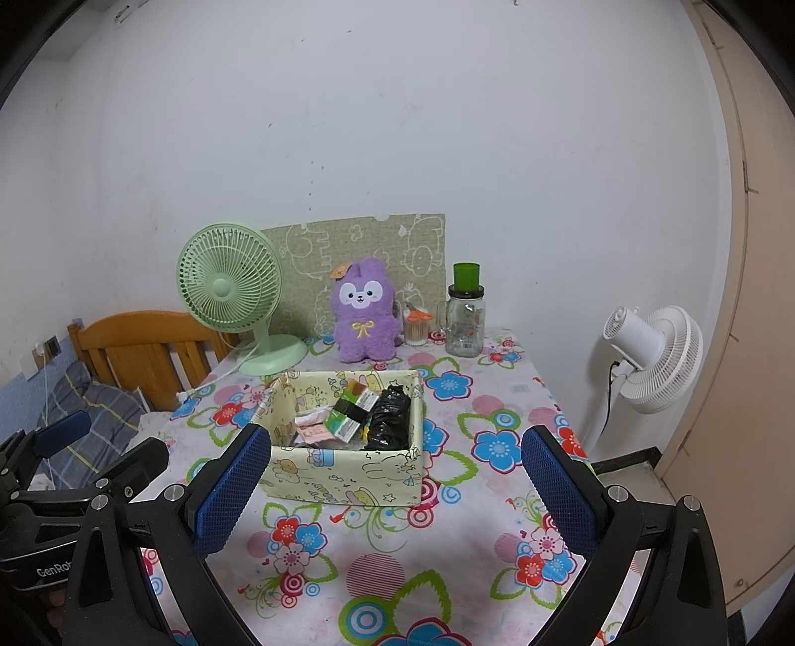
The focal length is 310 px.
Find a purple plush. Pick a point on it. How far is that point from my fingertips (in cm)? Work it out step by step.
Where the fingertips would meet: pixel (397, 424), depth ~ 12.9 cm
Purple plush: pixel (365, 330), depth ~ 61.4 cm
Ahead = object depth - fingertip depth = 61.4 - 12.9 = 48.5 cm
Right of the fingertips ~ -5.9 cm
Down from the fingertips ~ -5.6 cm
Total distance = sqrt(ahead**2 + right**2 + down**2) = sqrt(48.5**2 + (-5.9)**2 + (-5.6)**2) = 49.2 cm
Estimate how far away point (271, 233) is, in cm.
66.1
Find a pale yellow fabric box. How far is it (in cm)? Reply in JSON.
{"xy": [373, 478], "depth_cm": 29.0}
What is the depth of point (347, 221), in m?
0.65
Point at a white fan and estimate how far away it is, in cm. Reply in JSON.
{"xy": [652, 382], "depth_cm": 52.5}
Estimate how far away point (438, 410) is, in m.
0.48
